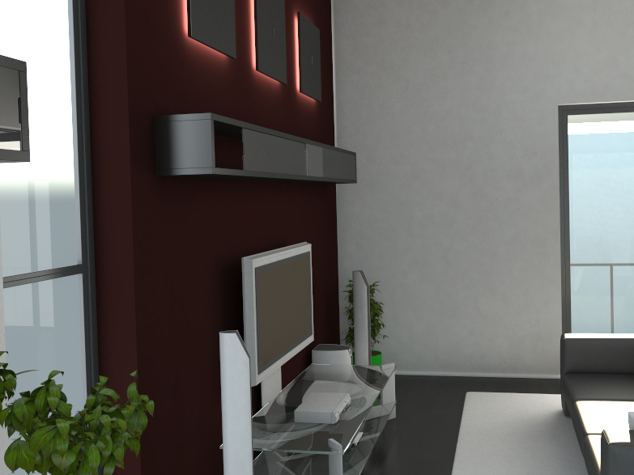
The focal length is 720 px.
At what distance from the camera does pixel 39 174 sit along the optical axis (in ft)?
10.1

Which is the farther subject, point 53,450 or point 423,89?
point 423,89

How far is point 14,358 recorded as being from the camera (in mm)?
2935

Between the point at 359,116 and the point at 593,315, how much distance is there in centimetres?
309

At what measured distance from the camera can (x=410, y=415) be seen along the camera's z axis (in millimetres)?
6042

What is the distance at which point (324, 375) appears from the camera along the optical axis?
5762mm

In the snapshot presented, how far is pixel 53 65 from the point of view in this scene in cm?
319

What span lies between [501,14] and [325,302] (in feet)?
10.9

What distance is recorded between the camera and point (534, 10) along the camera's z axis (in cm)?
689

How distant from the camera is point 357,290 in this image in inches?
259

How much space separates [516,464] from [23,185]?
3.60m

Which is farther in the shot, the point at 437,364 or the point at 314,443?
the point at 437,364

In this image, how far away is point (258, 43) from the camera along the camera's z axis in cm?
500

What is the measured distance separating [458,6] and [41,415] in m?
6.33

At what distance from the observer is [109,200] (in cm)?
343

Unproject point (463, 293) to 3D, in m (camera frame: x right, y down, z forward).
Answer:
(1.49, 0.57, 7.23)

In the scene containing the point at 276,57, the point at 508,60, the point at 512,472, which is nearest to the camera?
the point at 512,472

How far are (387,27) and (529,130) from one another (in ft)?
5.83

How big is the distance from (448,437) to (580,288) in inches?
97.5

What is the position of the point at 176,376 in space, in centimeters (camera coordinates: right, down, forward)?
(-74, 73, 385)

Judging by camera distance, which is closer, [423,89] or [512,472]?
[512,472]

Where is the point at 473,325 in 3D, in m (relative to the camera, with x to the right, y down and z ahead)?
(1.58, 0.89, 7.22)

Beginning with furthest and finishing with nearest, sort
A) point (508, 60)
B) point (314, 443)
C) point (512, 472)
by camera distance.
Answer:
point (508, 60)
point (512, 472)
point (314, 443)
